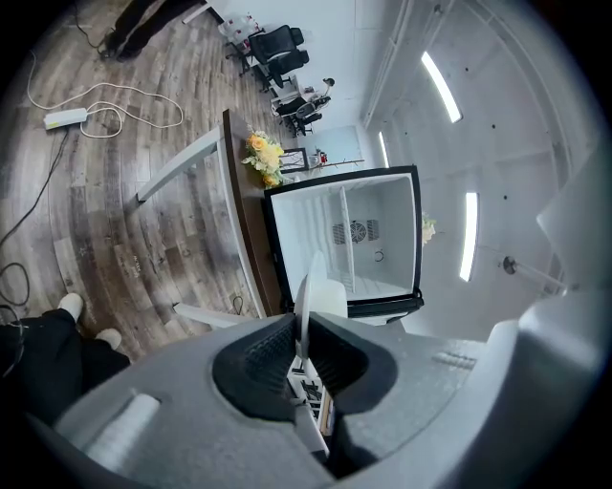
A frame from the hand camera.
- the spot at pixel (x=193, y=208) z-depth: 92.4cm
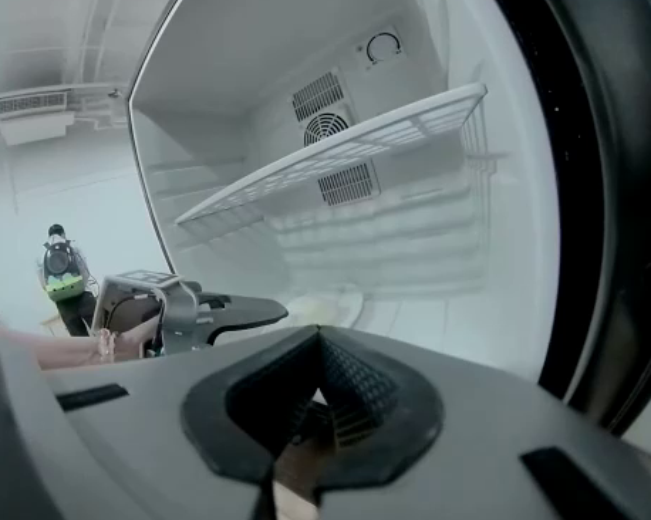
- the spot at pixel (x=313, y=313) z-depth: 35.1cm
